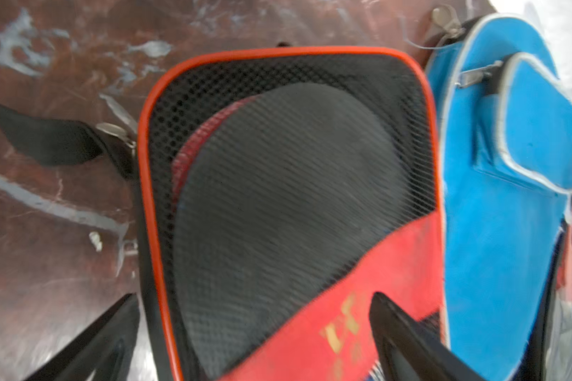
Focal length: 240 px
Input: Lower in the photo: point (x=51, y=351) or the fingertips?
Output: Point (x=51, y=351)
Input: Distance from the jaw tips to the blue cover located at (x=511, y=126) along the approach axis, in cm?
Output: About 10.0 cm
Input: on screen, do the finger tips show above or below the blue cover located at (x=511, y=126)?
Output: Below
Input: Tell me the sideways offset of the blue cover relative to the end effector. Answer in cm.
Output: Right by 18.1 cm
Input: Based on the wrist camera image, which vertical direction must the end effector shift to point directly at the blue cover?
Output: Up
